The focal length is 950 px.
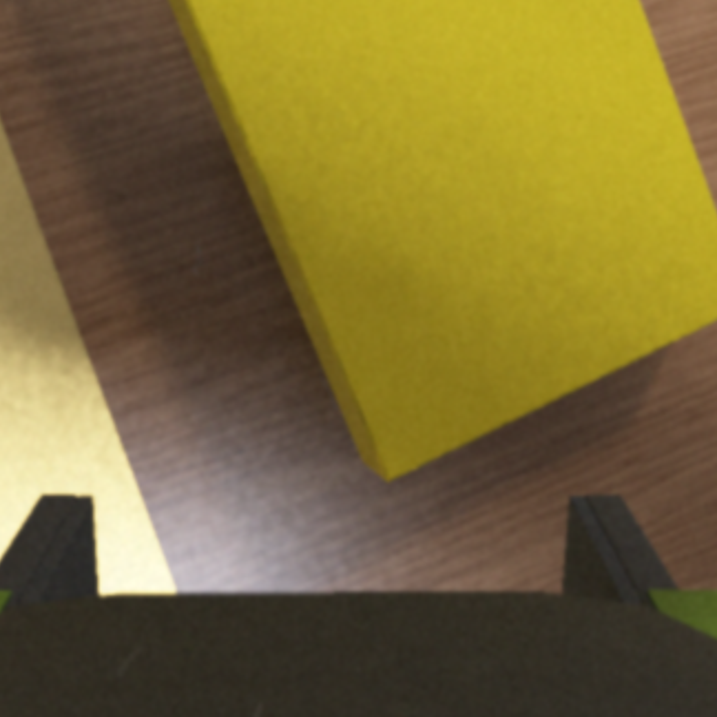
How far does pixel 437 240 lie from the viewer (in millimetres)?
203

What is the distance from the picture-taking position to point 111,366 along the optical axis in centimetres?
21.3

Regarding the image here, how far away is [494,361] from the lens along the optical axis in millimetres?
209

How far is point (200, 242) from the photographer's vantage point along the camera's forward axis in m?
0.21

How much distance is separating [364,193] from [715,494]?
0.13 m

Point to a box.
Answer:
(410, 32)

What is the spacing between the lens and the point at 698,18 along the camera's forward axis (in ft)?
0.78

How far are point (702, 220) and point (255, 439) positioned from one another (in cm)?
11.5

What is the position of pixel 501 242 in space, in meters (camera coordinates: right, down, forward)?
(0.031, -0.025, 0.207)

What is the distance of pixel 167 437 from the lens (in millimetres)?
218

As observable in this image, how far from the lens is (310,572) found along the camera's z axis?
0.23 metres

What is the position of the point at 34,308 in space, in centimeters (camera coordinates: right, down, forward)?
(-7.1, -1.1, 20.8)

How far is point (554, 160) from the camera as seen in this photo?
0.683 ft
